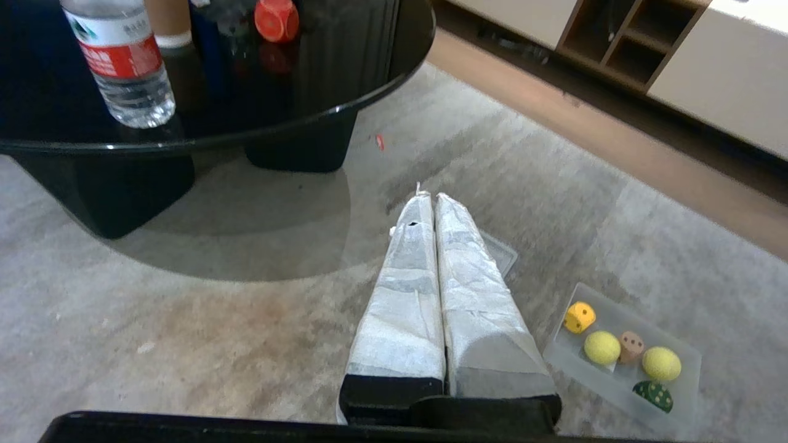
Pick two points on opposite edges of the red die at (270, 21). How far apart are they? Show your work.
Real size ~ 6.3 cm
Edges: (255, 21), (298, 21)
Size in pixels = 298 - 255 = 43 px
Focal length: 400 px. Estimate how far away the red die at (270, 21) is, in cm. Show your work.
Depth = focal length * real size / size in pixels = 400 * 6.3 / 43 = 58.6 cm
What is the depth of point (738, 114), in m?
1.292
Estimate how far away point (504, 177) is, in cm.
116.2
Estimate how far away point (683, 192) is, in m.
1.266
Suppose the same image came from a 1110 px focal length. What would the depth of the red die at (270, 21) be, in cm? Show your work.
Depth = focal length * real size / size in pixels = 1110 * 6.3 / 43 = 162.6 cm
